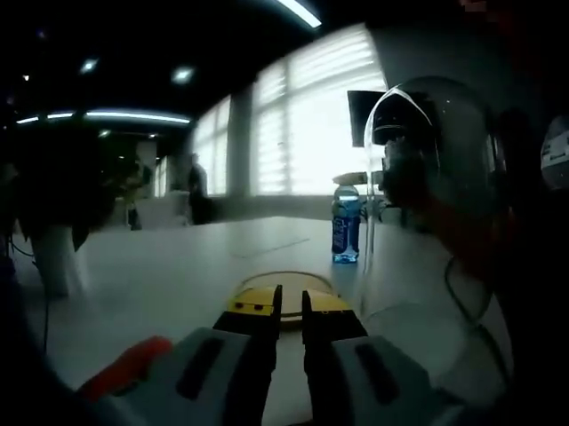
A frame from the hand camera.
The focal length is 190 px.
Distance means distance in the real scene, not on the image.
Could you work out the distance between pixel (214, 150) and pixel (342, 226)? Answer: The distance is about 11.4 feet.
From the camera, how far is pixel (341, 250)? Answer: Estimated at 1.5 feet.
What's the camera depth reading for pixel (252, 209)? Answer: Depth: 8.4 feet.
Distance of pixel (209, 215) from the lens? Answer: Estimated at 11.4 feet.
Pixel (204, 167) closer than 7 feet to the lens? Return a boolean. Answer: false
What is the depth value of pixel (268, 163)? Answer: 7.5 feet, roughly.
